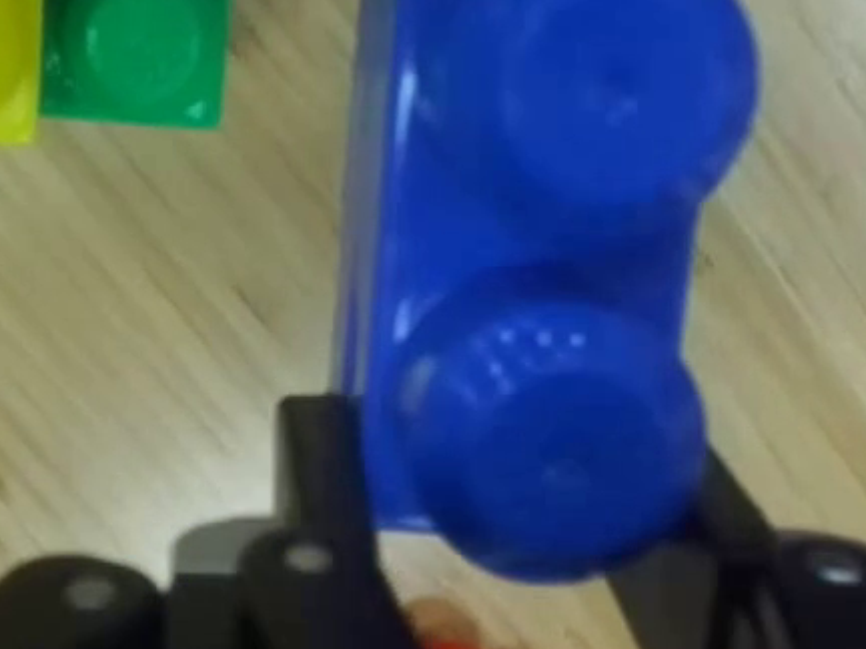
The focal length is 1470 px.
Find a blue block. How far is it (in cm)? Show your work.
Position in the image: (588, 75)
Edge pixels: (368, 65), (756, 94)
Apparent size = √((756 - 368)² + (94 - 65)²) = 389 px
Physical size ≈ 3.6 cm
Depth = focal length · physical size / apparent size = 1470 · 3.6 / 389 = 13.6 cm
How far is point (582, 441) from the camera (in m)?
0.137
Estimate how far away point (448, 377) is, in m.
0.138
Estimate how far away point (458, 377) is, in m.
0.138
